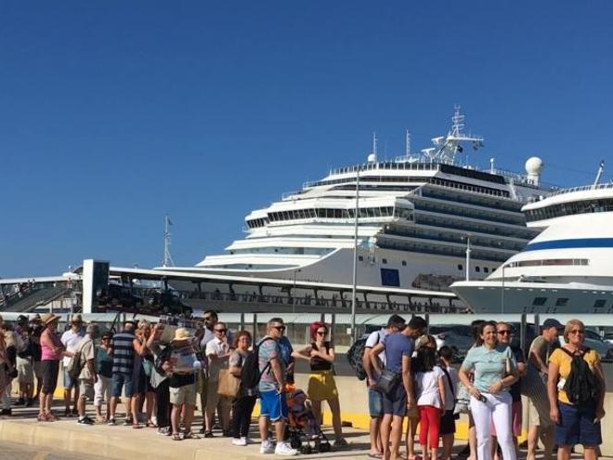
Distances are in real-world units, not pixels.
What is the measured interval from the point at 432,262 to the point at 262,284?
1886 centimetres

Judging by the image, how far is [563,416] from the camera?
24.0ft

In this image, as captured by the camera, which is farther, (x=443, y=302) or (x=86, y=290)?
(x=443, y=302)

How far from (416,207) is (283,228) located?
12303 mm

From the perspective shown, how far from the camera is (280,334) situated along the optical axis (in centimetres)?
969

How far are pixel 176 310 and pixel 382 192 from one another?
112 feet

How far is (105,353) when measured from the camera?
41.8 feet

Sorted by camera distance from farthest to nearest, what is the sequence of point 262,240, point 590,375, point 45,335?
1. point 262,240
2. point 45,335
3. point 590,375

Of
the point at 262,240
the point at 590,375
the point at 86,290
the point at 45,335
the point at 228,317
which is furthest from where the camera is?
the point at 262,240

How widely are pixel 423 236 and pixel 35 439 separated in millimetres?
68105

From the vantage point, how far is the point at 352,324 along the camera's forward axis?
63.3ft

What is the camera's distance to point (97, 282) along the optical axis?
44989 mm

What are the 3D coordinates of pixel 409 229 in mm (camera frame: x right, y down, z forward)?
(9205, -83, 76623)

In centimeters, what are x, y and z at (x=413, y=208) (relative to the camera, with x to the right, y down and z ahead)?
(964, -192, 7673)

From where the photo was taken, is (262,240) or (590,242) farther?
(262,240)

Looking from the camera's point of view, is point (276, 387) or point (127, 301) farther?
point (127, 301)

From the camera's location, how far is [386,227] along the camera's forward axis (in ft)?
247

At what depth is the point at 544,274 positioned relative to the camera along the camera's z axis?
5052 cm

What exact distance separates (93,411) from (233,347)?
4696mm

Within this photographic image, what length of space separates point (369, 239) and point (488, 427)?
6527 cm

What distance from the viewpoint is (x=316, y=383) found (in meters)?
10.3

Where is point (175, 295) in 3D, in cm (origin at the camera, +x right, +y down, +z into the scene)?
(-774, 389, 5080)

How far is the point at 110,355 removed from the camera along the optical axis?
12.7 metres
